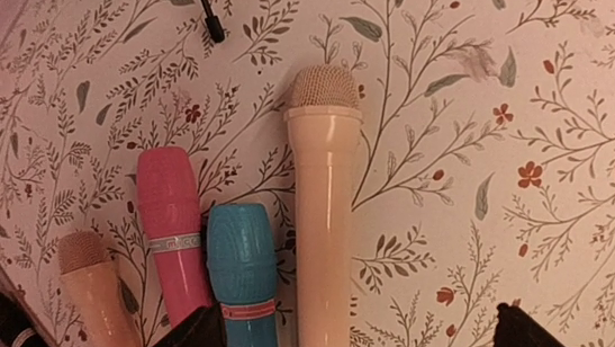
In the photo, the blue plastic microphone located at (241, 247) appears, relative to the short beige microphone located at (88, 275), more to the right.
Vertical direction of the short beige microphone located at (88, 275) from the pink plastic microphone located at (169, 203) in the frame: down
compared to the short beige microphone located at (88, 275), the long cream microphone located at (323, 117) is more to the right in this shot.
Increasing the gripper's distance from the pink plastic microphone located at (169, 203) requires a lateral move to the right.
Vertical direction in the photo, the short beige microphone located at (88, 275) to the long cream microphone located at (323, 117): up.
